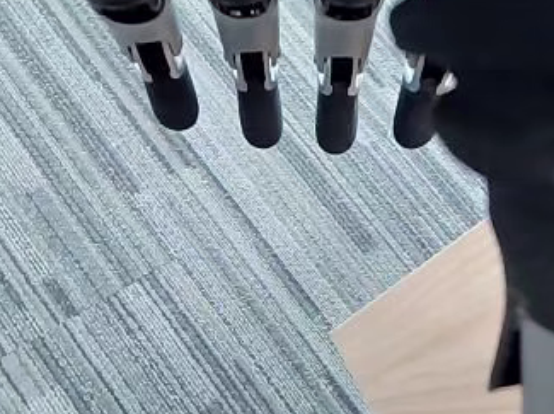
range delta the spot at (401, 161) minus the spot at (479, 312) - 17.2 in
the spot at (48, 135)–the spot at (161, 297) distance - 9.1 in
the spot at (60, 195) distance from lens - 23.4 in
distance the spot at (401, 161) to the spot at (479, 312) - 18.2 in
